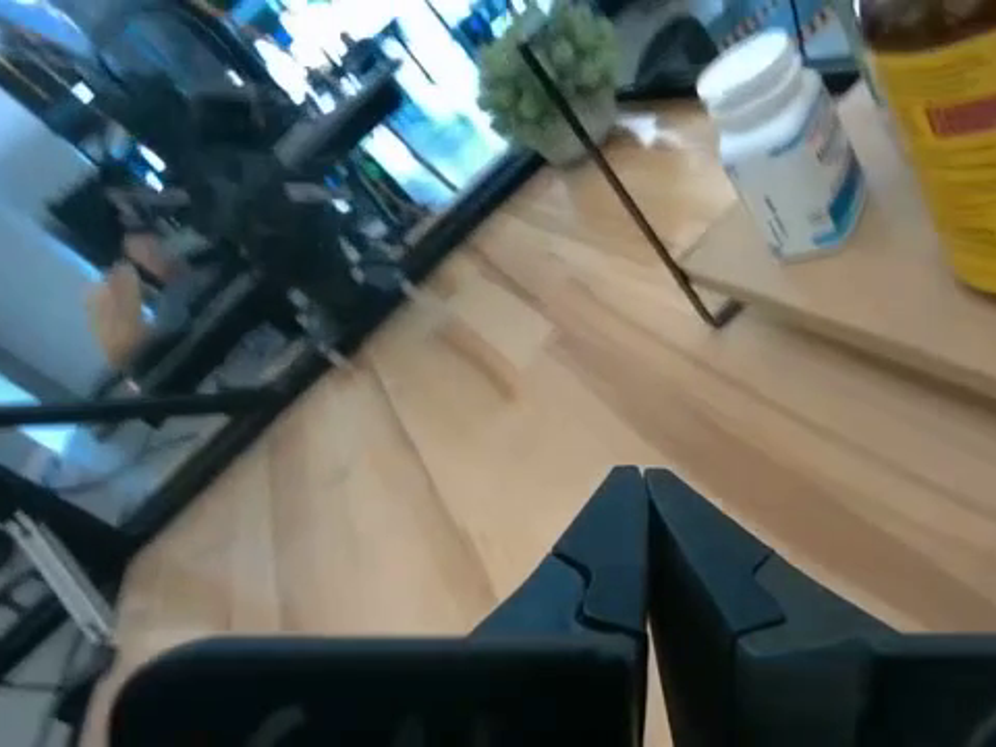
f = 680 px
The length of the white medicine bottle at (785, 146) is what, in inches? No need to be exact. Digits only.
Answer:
4
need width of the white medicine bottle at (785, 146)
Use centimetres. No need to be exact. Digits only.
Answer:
5
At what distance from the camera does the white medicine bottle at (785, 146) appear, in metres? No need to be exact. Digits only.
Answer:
0.26
